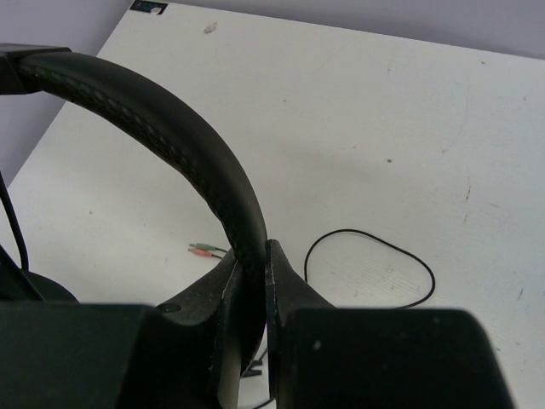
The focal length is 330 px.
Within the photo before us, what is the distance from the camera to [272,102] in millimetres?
579

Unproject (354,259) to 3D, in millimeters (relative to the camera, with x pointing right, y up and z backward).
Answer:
(111, -67, -452)

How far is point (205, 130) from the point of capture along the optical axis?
9.9 centimetres

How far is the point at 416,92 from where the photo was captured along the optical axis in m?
0.505

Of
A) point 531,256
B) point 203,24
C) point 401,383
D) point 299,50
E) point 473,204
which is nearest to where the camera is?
point 401,383

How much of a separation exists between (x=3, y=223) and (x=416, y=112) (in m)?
0.809

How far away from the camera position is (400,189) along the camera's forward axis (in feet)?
1.525

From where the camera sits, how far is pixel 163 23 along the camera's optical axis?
0.741m

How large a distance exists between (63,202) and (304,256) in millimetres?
495

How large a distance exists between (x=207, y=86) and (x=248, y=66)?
0.284 ft

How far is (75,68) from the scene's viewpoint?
8.6cm

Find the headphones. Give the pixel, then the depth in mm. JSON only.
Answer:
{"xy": [163, 137], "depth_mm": 90}

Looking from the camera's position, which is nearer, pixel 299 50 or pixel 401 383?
pixel 401 383

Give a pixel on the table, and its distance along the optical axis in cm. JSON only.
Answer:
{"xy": [383, 128], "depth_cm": 50.3}

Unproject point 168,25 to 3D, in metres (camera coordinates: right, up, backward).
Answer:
(-0.232, 0.408, -0.733)

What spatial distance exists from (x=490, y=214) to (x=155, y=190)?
1.696 feet

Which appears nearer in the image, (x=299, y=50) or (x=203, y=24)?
(x=299, y=50)

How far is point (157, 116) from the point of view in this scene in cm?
9.0

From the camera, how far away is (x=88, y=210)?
621 millimetres
